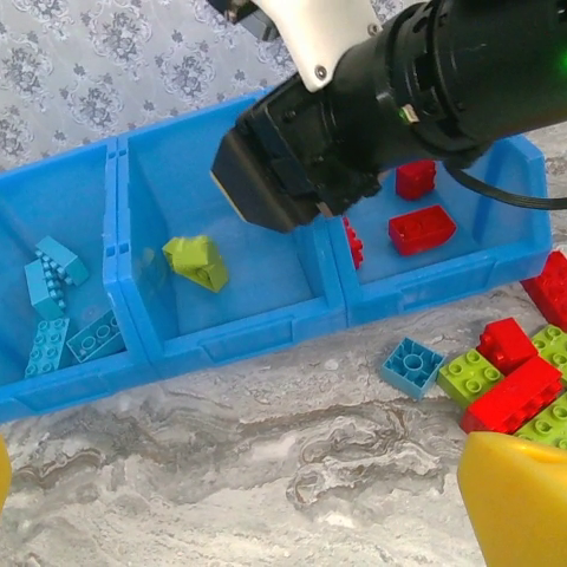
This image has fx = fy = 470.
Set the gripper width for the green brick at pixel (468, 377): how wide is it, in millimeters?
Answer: It's about 36 mm across.
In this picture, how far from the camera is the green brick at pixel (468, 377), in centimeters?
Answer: Roughly 32.2 cm.
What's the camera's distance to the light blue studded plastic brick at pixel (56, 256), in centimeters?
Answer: It's about 48.9 cm away.
